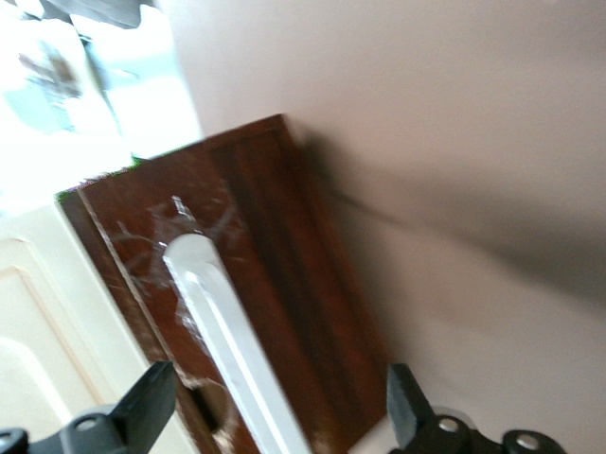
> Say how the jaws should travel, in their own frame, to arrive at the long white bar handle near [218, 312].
5.5 centimeters left, 3.1 centimeters down, 12.0 centimeters forward.
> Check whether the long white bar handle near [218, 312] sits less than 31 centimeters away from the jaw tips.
Yes.
